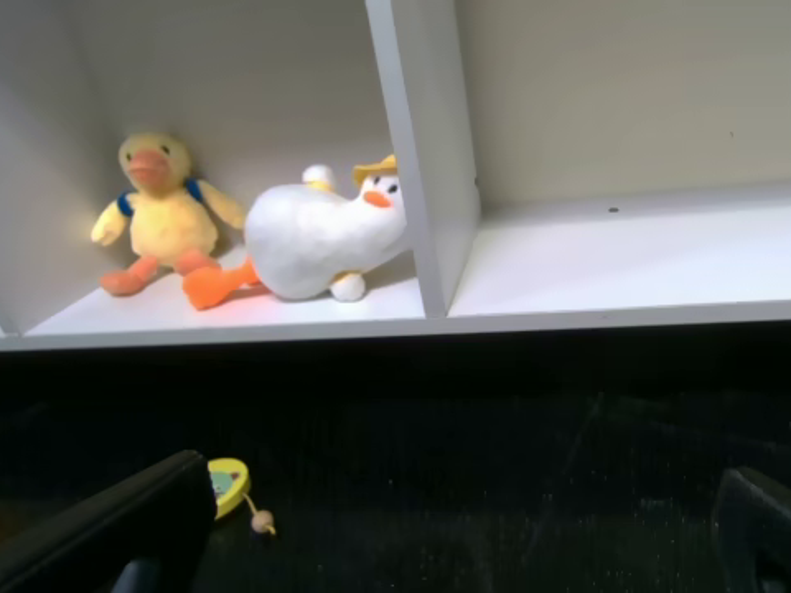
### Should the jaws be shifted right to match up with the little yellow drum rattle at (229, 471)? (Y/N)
N

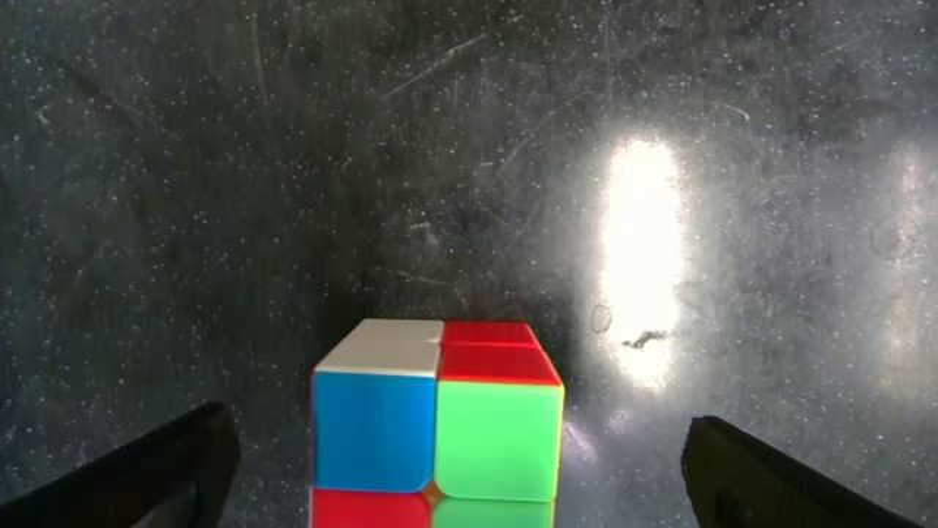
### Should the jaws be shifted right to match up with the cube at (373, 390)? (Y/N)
N

